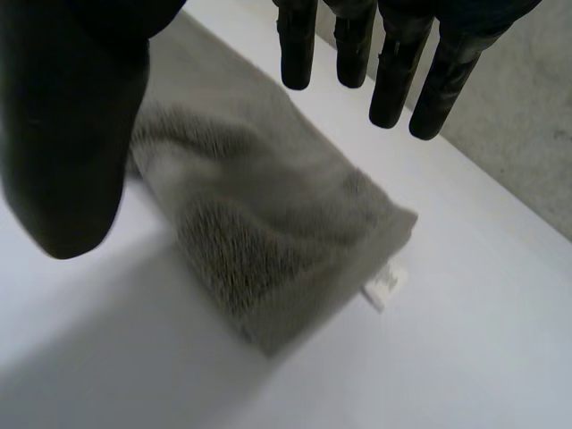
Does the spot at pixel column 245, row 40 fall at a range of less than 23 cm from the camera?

no

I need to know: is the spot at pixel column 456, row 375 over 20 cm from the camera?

yes

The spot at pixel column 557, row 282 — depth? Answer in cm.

45 cm

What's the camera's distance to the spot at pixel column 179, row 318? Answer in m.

0.23 m

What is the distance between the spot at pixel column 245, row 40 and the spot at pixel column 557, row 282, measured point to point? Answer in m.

0.52 m

